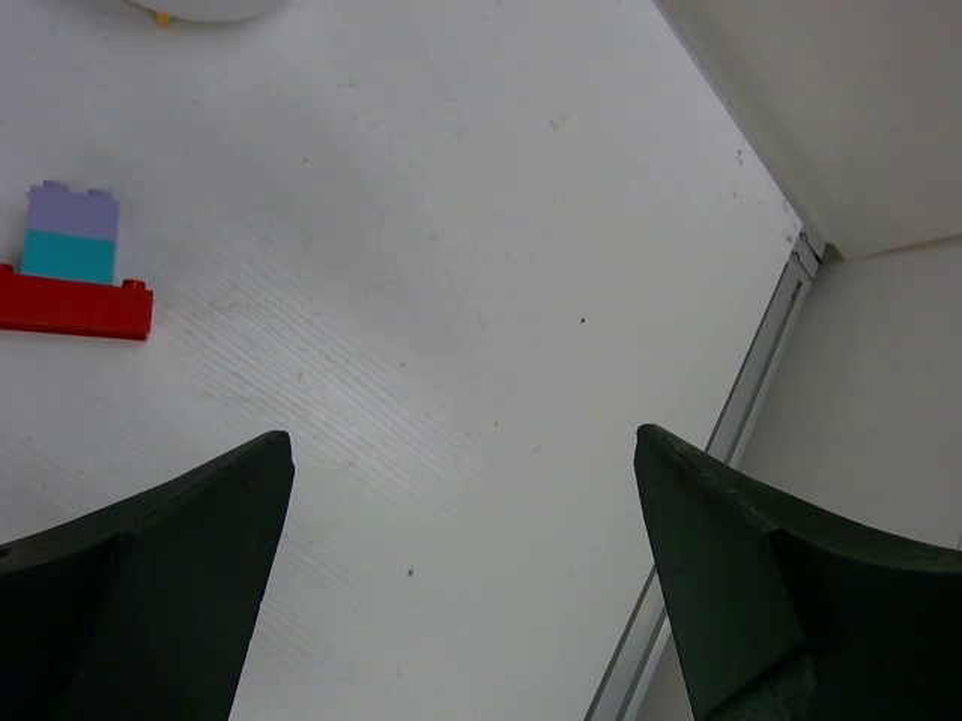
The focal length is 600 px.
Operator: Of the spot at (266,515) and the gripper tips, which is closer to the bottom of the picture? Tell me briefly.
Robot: The spot at (266,515) is closer to the bottom edge than the gripper tips.
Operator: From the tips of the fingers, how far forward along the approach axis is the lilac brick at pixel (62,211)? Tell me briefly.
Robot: It's 127 millimeters.
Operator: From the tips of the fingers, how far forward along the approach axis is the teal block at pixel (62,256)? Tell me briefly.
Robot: It's 112 millimeters.
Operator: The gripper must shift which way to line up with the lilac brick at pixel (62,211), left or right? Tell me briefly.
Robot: Left, that's it.
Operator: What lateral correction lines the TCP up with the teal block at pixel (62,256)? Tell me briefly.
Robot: That's 170 millimeters to the left.
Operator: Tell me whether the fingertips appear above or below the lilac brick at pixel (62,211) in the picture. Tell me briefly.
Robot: The fingertips appear below the lilac brick at pixel (62,211) in the picture.
